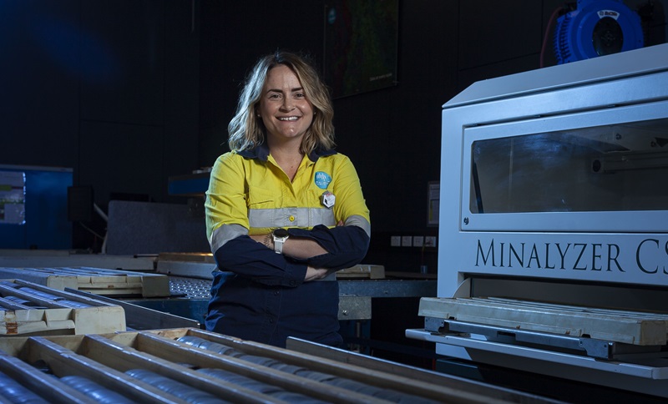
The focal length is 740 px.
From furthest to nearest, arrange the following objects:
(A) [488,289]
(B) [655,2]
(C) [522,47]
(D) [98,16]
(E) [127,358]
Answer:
(D) [98,16] > (C) [522,47] > (B) [655,2] > (A) [488,289] > (E) [127,358]

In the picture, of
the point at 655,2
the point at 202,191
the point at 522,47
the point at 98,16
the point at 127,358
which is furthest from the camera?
the point at 98,16

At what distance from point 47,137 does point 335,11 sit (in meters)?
2.88

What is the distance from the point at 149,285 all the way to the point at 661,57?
4.84 ft

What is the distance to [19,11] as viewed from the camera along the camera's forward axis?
633 centimetres

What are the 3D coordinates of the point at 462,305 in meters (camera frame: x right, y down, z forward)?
(0.31, 0.25, 1.80)

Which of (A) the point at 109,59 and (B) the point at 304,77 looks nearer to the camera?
(B) the point at 304,77

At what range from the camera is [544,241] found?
187 cm

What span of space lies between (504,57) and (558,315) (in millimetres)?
2426

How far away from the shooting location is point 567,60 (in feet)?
7.88

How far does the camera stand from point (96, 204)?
6445mm

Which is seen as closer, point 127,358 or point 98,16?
point 127,358

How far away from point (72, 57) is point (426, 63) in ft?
12.0

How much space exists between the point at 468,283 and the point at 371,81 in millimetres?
2797

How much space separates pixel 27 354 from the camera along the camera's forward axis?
38.0 inches

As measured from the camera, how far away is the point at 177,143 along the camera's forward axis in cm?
701

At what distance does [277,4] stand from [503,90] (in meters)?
4.12

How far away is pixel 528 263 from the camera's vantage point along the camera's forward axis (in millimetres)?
1896

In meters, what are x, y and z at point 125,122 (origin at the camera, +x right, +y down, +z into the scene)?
(-1.90, -0.73, 6.75)

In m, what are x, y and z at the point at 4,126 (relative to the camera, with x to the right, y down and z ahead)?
(-2.77, -0.63, 6.20)

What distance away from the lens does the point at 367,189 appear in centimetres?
478

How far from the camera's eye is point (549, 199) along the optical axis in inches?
76.4

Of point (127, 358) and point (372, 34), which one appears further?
point (372, 34)
